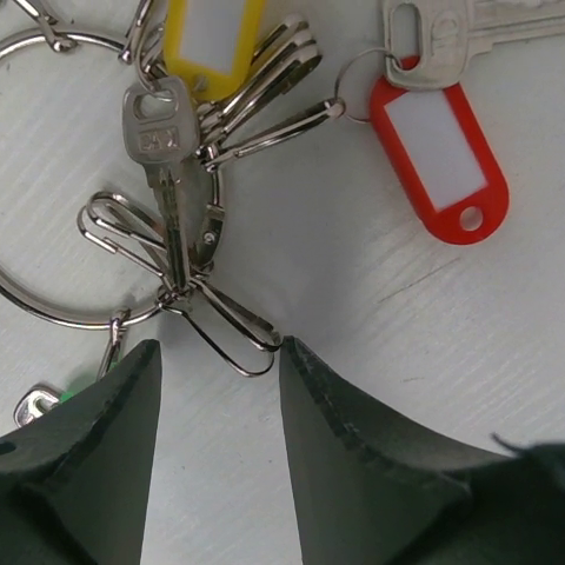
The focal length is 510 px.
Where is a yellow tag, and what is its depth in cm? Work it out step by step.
Pixel: (213, 26)
Edge pixels: (165, 50), (253, 50)
Size in pixels = 253 - 165 = 88 px
True size: about 2.0 cm
Depth = focal length * true size / size in pixels = 510 * 2.0 / 88 = 11.6 cm
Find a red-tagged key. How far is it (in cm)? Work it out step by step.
Pixel: (425, 123)
Edge pixels: (409, 90), (482, 239)
Size in pixels = sqrt((482 - 409)^2 + (239 - 90)^2) = 166 px
True size: about 4.2 cm
Depth = focal length * true size / size in pixels = 510 * 4.2 / 166 = 12.9 cm
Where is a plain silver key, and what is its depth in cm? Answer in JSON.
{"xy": [463, 24], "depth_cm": 11.7}
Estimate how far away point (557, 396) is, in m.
0.145
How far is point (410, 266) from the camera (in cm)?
13.8
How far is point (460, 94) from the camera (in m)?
0.122
